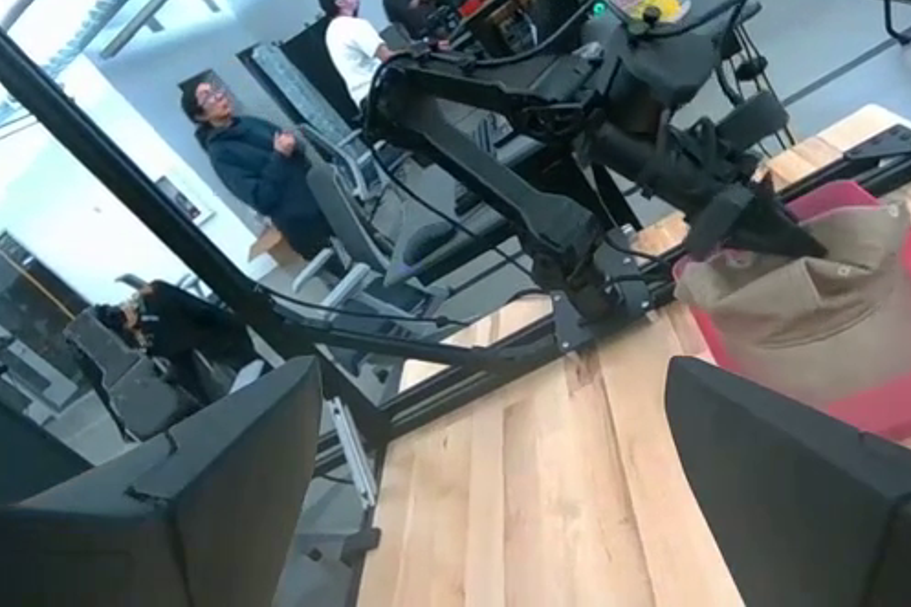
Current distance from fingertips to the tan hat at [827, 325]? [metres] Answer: 0.439m.
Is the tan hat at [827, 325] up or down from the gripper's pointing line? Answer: Down.
